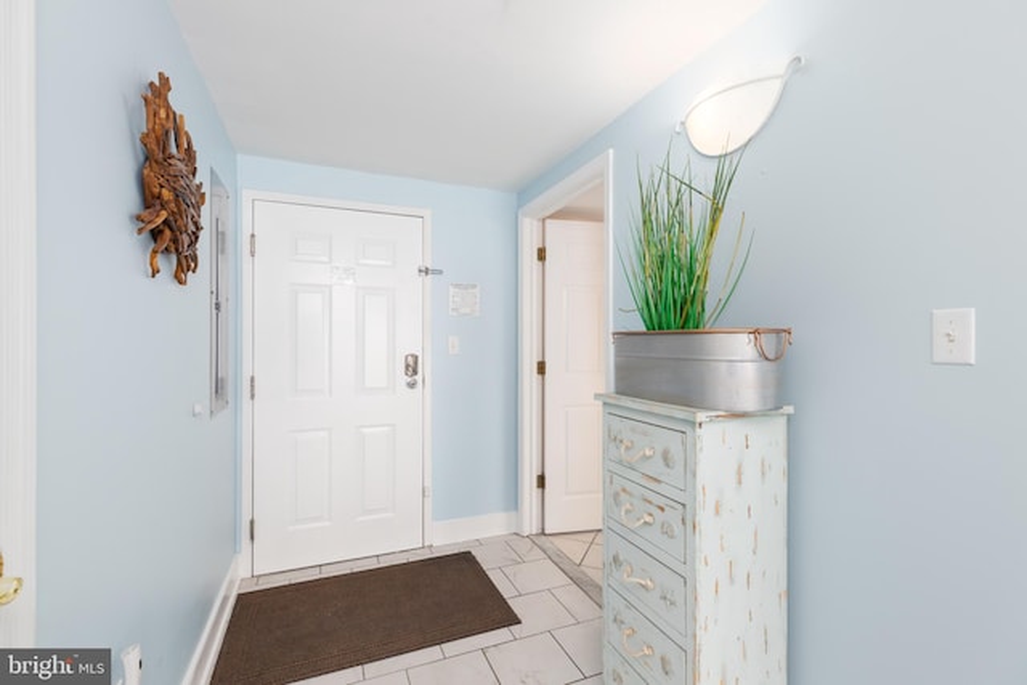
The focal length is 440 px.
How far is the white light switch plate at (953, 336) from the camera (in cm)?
92.2
